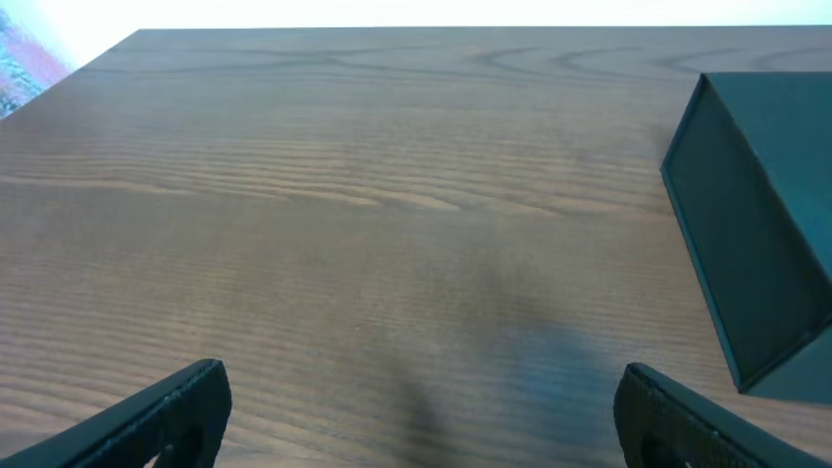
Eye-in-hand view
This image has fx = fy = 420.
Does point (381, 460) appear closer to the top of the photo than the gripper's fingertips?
No.
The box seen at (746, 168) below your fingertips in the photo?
No.
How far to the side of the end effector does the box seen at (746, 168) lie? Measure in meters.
Close to 0.18 m to the right.
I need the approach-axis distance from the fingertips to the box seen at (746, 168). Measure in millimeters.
148 mm or so.
